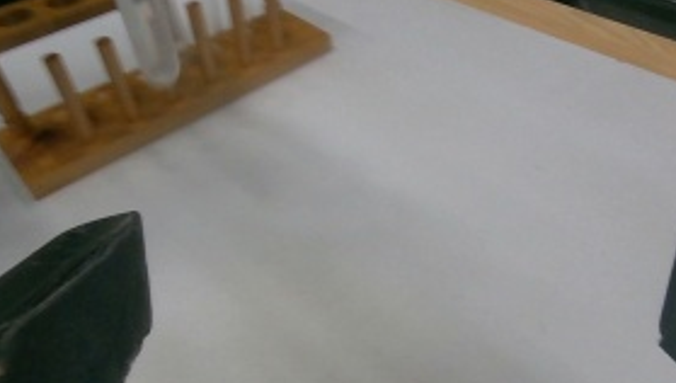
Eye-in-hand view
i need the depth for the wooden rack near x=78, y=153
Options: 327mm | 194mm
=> 327mm
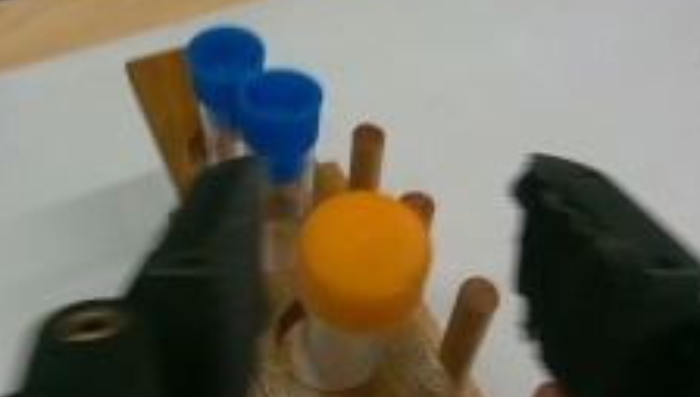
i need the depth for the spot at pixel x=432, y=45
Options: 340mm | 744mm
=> 340mm
